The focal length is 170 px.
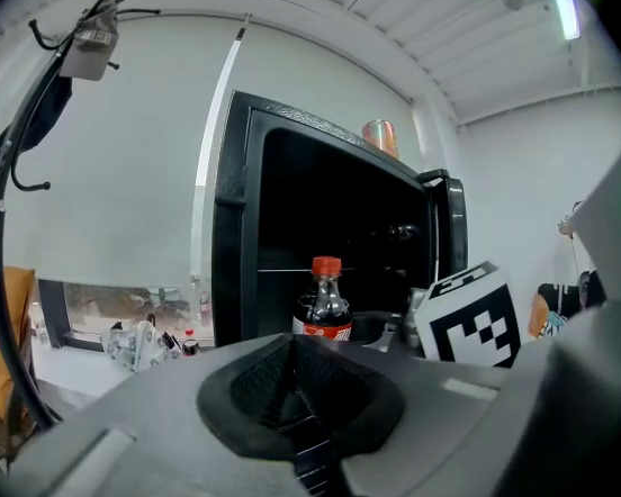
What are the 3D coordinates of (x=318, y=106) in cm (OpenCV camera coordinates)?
(6.7, -84.1, 84.3)

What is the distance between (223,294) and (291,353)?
6.5 centimetres

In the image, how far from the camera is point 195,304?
0.780 metres

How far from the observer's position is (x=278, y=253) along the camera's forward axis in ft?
1.522

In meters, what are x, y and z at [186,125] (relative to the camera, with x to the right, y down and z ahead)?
(-0.510, -0.533, 0.518)

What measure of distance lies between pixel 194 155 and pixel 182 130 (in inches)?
5.39

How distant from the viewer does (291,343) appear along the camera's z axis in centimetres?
9.7

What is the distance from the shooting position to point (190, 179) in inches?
21.46

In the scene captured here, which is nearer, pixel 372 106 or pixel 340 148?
pixel 340 148

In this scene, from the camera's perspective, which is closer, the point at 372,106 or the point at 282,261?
the point at 282,261

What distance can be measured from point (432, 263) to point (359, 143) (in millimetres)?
258

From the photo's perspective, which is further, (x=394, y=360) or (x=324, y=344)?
(x=324, y=344)

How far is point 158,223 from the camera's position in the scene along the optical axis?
1.596 feet

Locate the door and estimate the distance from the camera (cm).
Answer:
[443, 237], 29.2 cm

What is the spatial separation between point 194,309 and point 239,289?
0.932 m

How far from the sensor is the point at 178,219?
1.726 feet

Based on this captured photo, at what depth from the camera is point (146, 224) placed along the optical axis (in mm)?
464

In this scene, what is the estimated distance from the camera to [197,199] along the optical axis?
562 millimetres
